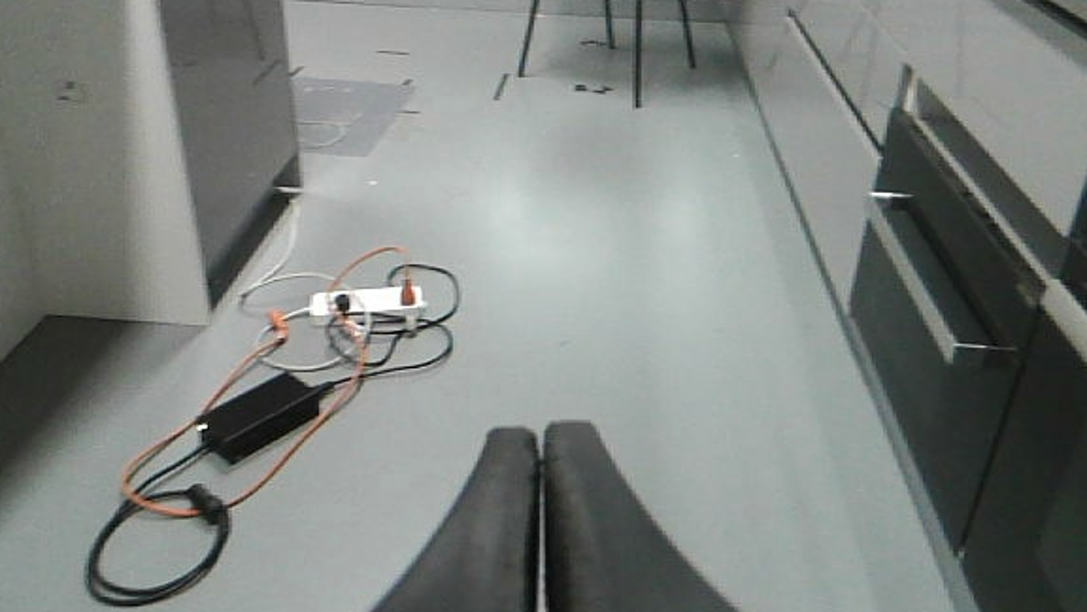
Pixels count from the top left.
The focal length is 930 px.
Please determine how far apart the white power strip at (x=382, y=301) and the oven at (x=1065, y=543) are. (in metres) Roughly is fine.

Roughly 1.23 m in a straight line.

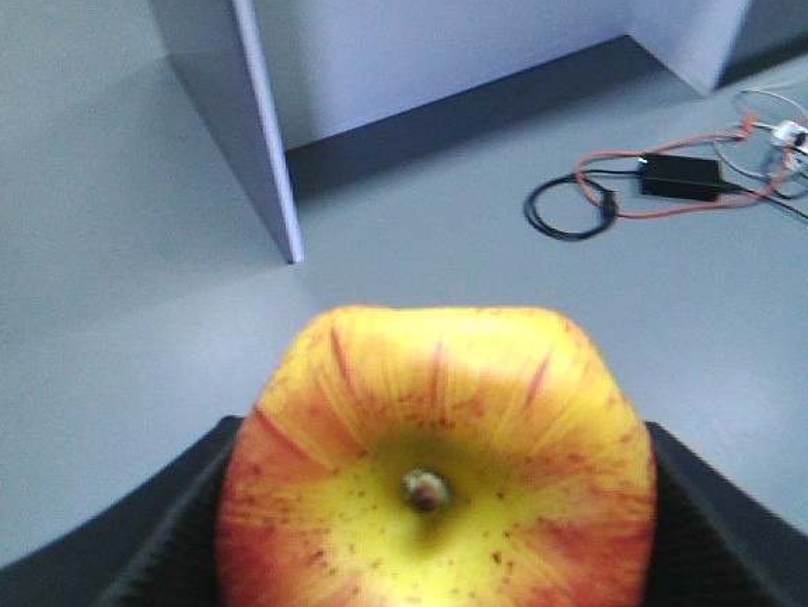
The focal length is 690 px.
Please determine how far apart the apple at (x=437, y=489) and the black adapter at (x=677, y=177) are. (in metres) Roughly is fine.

Roughly 1.58 m in a straight line.

